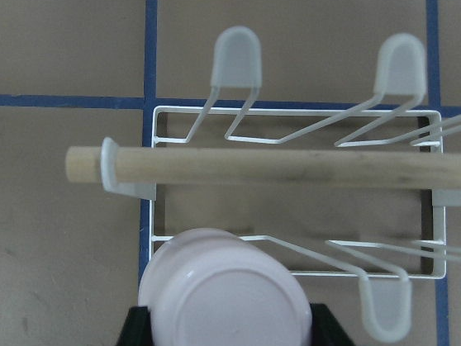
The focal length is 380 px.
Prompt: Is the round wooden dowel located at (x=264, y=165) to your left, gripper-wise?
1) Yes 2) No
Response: 2

